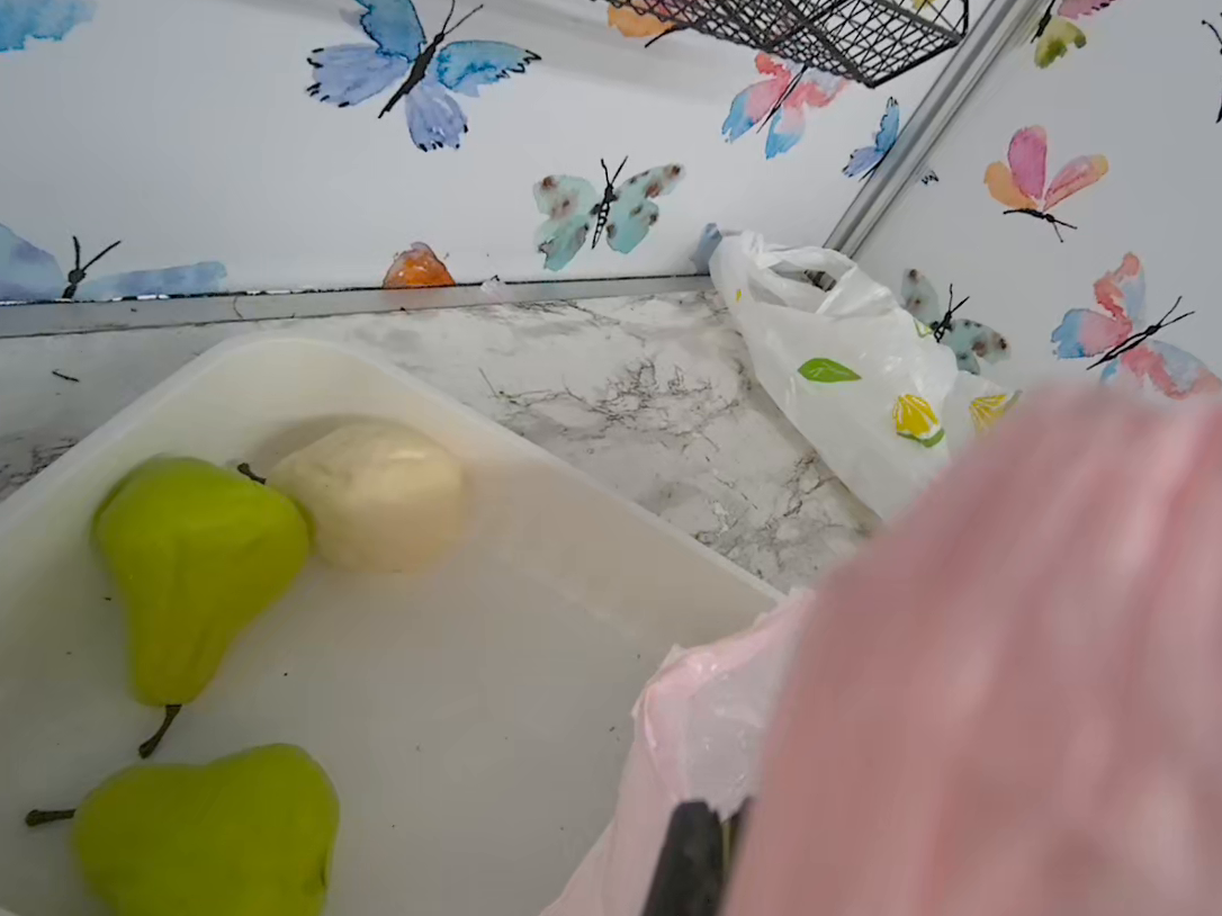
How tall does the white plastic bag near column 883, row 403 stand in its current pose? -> 10.3 cm
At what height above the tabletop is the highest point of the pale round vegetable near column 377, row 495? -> 6.6 cm
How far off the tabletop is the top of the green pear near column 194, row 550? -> 6.1 cm
